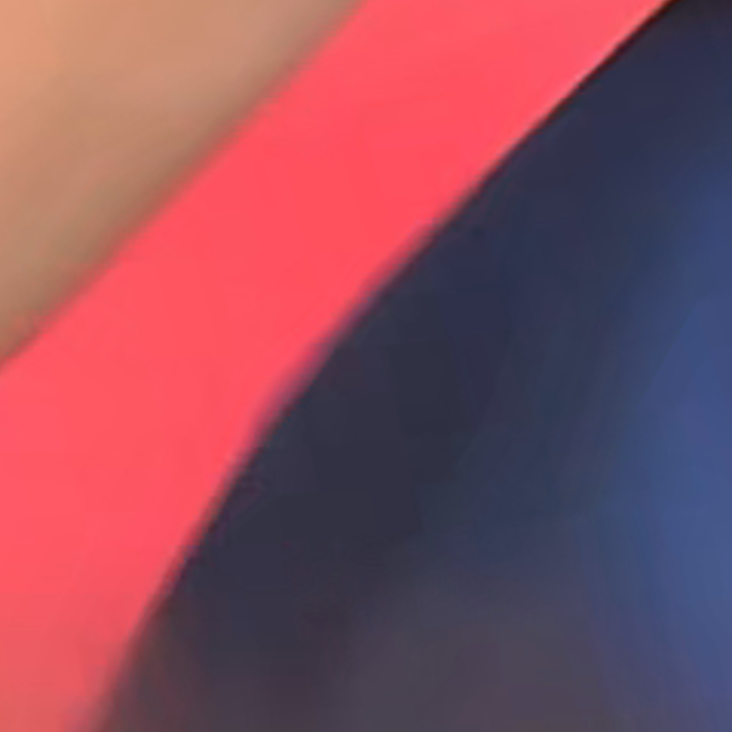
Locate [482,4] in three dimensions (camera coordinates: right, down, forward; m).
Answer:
(0.041, -0.127, 0.651)

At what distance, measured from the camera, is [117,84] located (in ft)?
1.21

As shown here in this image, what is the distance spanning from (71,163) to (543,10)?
303mm

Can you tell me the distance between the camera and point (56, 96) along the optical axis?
14.68 inches

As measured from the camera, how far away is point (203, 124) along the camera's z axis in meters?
0.37

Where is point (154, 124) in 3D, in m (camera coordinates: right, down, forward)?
(-0.042, -0.048, 0.373)

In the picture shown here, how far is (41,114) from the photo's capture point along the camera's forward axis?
375 millimetres

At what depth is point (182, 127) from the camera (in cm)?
37.4

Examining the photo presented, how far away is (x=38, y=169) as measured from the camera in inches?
15.01

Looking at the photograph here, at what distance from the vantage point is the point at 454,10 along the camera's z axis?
649 millimetres

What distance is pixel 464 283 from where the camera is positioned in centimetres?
38.3

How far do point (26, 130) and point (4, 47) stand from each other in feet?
0.06

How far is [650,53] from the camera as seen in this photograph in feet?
1.16

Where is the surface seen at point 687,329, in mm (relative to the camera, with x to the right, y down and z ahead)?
(55, -6, 314)
